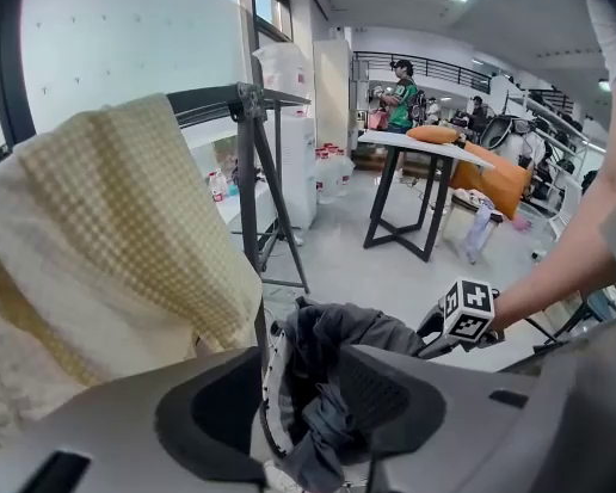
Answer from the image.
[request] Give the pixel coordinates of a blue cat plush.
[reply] I can't see the blue cat plush here.
[request] Give the pixel coordinates of any table.
[reply] (417, 146)
